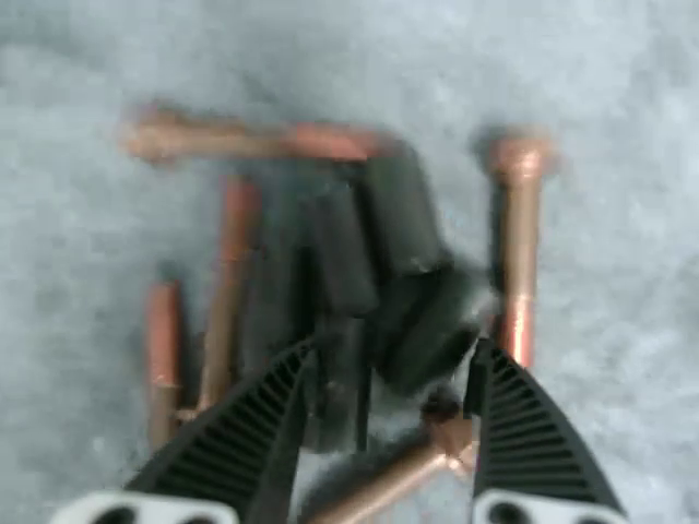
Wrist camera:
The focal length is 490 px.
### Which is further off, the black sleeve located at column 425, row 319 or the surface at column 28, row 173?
the surface at column 28, row 173

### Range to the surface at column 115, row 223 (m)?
About 0.145 m.

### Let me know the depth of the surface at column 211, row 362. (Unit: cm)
It's 12.9 cm away.

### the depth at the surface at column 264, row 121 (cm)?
I'd estimate 14.4 cm.

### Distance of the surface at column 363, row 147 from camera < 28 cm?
Yep

